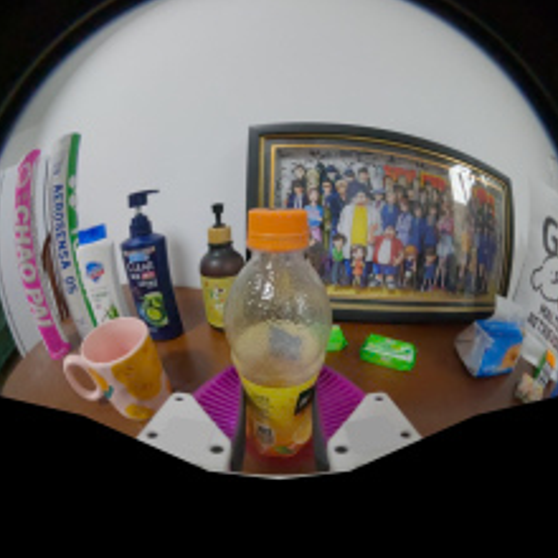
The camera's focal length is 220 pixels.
### Give the depth of the pink mug at (x=117, y=369) relative to the camera.
about 15.3 centimetres

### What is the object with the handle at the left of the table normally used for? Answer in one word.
Drinking

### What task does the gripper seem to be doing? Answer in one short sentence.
It seems to be gripping a plastic bottle with an orange cap.

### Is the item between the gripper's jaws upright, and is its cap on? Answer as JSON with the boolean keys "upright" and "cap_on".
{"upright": true, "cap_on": true}

### Length of the straight line joining the small dark bottle at (x=221, y=275) and the pink mug at (x=117, y=369)?
about 20.5 centimetres

